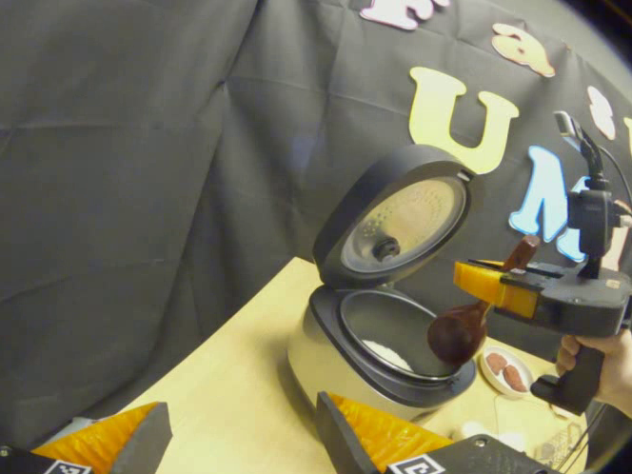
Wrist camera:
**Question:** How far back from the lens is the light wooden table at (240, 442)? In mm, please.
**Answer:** 288 millimetres

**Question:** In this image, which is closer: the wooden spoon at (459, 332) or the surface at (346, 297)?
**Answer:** the wooden spoon at (459, 332)

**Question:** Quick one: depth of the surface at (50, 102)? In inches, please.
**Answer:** 14.4 inches

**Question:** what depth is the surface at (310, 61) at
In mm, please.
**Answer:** 800 millimetres

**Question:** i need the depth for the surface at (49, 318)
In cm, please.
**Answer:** 46.9 centimetres

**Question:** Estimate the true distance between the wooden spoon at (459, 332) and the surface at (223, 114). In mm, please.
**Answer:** 864 millimetres

